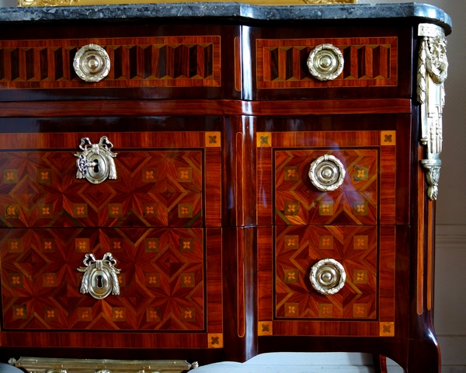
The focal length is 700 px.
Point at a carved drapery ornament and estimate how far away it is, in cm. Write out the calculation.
Location: (431, 99)
Opposite edges: (431, 25), (431, 199)
Size in pixels = 199 − 25 = 174 px
Physical size ≈ 33.7 cm
Depth = focal length × physical size ÷ size in pixels = 700 × 33.7 ÷ 174 = 135.6 cm
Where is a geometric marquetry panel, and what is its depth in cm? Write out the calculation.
Location: (352, 74)
Opposite edges: (258, 64), (396, 61)
Size in pixels = √((396 − 258)² + (64 − 61)²) = 138 px
Physical size ≈ 26.7 cm
Depth = focal length × physical size ÷ size in pixels = 700 × 26.7 ÷ 138 = 135.4 cm
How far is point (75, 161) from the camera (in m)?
1.371
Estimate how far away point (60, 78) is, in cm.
136.2
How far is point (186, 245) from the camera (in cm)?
137.5
